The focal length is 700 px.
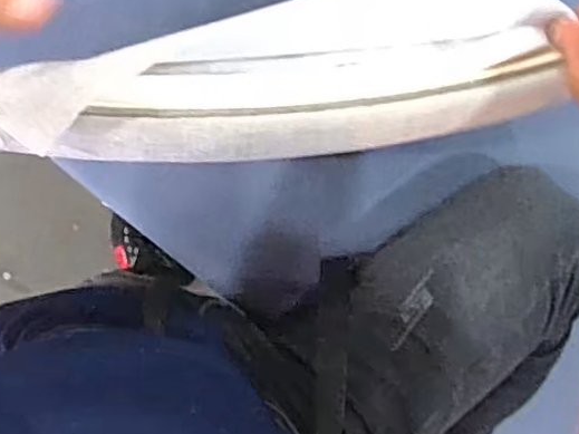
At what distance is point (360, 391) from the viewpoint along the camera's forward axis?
522 millimetres

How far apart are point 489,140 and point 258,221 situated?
0.741 feet

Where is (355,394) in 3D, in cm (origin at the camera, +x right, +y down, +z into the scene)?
(4.8, 13.1, 52.2)

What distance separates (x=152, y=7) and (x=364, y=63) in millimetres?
260

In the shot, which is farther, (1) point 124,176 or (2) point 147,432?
(1) point 124,176

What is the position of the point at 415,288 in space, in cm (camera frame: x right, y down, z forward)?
(9.7, 5.5, 54.3)

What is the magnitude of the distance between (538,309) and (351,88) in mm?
239

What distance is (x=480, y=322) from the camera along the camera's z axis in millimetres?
527

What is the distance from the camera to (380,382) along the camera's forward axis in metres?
0.525

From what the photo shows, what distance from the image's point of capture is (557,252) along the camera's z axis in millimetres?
544

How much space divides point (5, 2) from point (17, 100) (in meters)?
0.072

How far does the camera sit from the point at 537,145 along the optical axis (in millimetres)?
645

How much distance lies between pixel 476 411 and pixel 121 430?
0.317 metres

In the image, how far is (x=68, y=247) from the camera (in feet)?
4.361

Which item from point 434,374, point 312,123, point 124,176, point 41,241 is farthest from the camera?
point 41,241

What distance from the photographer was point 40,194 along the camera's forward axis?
4.302 feet

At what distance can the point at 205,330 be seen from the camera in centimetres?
54.0

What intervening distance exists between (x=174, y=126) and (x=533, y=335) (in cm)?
32.7

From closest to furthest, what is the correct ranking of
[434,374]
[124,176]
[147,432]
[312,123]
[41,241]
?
1. [147,432]
2. [312,123]
3. [434,374]
4. [124,176]
5. [41,241]

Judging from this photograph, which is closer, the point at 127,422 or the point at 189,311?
the point at 127,422

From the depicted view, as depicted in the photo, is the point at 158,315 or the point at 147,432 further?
the point at 158,315

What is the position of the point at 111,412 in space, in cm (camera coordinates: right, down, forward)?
(-9.4, 10.3, 37.1)

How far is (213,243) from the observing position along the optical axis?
0.644m
